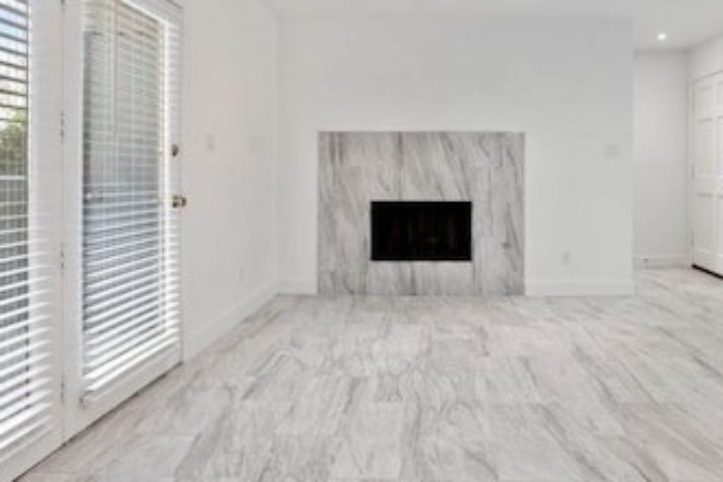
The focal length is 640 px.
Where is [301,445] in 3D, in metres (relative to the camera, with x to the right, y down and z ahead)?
(-0.23, 0.85, 2.89)

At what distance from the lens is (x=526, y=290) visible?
600 centimetres

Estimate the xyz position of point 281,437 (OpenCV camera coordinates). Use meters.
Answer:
(-0.32, 0.83, 2.99)

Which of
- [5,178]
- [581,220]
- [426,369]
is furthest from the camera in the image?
[581,220]

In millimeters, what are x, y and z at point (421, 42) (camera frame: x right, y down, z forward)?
(582, -1893, 5890)

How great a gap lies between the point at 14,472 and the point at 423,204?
401 cm

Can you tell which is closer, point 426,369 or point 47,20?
point 47,20

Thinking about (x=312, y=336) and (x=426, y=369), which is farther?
(x=312, y=336)

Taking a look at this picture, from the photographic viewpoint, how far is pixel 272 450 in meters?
2.86

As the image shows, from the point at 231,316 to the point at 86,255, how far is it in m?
1.96

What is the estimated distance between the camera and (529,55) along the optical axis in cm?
577

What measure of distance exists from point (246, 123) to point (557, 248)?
3044 mm

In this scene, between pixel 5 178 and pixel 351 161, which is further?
pixel 351 161

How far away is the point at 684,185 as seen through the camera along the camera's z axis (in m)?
7.36

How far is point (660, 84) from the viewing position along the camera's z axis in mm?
7265

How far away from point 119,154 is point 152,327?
1015 millimetres

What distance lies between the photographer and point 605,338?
175 inches

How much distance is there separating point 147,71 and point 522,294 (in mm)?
3859

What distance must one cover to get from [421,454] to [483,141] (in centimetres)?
376

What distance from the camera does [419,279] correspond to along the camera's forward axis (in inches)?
240

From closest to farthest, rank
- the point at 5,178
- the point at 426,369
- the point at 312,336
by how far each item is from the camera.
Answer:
the point at 5,178
the point at 426,369
the point at 312,336

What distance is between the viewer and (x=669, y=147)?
7345 millimetres

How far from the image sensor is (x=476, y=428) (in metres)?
2.99
